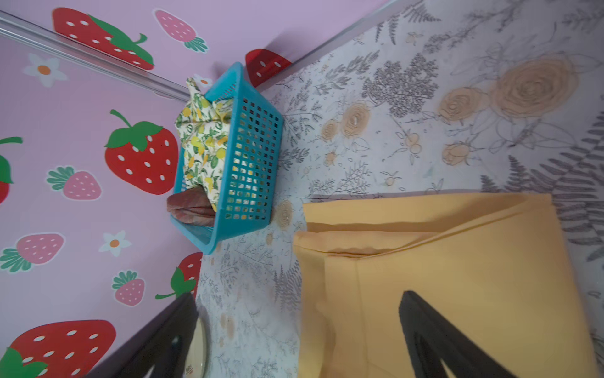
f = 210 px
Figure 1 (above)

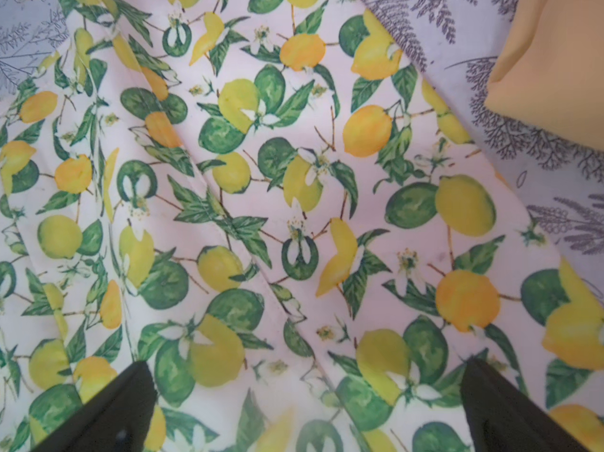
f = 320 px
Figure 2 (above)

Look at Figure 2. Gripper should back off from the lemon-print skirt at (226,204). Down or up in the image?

down

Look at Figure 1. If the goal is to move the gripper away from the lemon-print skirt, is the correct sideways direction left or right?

right

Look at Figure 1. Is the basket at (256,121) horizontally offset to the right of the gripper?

No

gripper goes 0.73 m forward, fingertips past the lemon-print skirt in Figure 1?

Yes

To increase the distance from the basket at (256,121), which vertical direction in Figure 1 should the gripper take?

down

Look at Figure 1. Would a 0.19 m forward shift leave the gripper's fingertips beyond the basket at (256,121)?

No

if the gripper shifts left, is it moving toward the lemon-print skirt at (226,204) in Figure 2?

Yes

